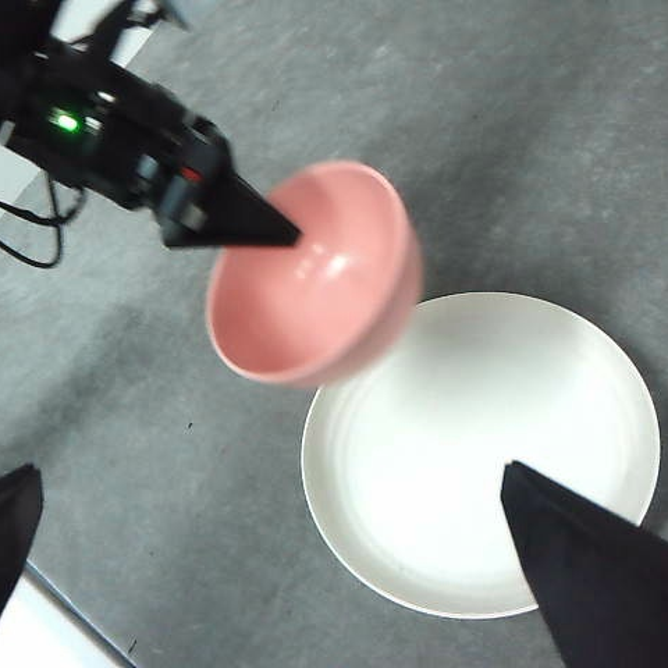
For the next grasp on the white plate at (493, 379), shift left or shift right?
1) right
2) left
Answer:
1) right
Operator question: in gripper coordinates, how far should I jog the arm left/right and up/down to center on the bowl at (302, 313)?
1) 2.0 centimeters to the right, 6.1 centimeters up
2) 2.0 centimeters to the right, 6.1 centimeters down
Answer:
2) 2.0 centimeters to the right, 6.1 centimeters down
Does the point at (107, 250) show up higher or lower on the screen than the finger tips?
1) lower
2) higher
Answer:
2) higher
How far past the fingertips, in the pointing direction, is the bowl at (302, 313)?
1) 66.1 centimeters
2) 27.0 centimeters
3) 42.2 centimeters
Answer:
2) 27.0 centimeters
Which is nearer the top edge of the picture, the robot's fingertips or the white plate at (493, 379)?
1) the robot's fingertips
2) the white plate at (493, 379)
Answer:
2) the white plate at (493, 379)
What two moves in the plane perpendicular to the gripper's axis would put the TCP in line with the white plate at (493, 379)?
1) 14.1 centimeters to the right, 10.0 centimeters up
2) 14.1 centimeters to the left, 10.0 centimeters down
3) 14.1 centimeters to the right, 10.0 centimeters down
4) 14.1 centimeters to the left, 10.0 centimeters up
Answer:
3) 14.1 centimeters to the right, 10.0 centimeters down
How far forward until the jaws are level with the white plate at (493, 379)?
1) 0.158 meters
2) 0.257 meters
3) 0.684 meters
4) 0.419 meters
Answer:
2) 0.257 meters
